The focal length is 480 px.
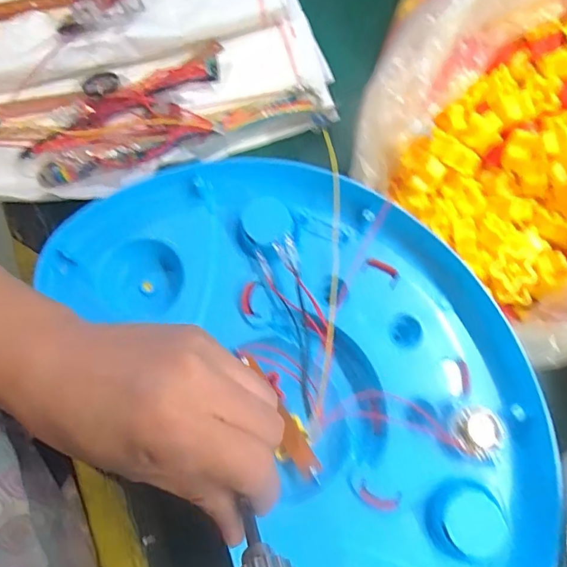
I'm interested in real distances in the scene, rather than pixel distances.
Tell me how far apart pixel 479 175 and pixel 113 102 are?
0.267 meters

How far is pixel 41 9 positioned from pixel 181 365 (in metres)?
0.331

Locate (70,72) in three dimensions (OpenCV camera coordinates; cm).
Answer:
(-16.2, -16.0, 36.4)

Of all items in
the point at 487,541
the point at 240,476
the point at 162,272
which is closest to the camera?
the point at 240,476

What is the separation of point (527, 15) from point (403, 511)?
1.012 ft

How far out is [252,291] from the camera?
11.82 inches

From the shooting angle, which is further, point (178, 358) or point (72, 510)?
point (72, 510)

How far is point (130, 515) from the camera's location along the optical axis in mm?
295

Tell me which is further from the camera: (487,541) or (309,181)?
(309,181)

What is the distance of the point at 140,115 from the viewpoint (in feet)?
1.168

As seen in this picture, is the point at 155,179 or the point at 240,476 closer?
the point at 240,476

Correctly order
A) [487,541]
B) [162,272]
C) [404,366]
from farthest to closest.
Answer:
[162,272] > [404,366] > [487,541]

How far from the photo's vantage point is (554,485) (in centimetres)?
25.6

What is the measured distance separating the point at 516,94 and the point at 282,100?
0.163 metres

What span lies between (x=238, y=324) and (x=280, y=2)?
243mm

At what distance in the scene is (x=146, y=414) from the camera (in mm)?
177

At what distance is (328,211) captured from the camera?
313 millimetres

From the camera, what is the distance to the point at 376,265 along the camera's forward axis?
306 millimetres

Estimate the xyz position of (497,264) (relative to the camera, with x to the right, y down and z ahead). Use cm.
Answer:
(13.3, -1.2, 30.2)

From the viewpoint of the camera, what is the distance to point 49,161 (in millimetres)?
343

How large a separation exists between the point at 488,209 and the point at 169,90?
24.2cm

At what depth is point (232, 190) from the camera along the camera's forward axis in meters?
0.313

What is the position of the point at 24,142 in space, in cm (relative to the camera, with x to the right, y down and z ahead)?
(-18.7, -10.2, 34.3)
